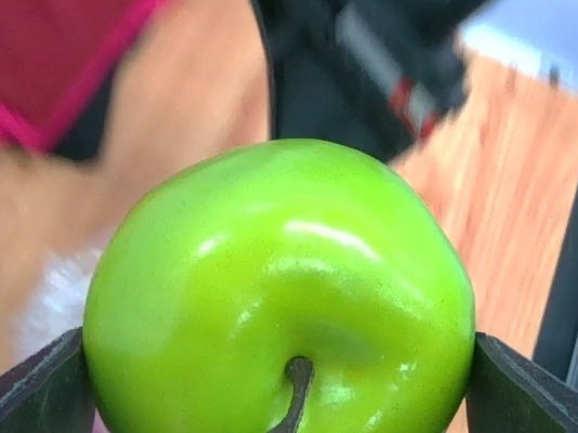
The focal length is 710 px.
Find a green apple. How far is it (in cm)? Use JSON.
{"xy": [279, 304], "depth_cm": 11.8}
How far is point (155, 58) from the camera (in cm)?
51.3
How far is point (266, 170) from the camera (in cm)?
12.6
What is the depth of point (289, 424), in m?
0.119
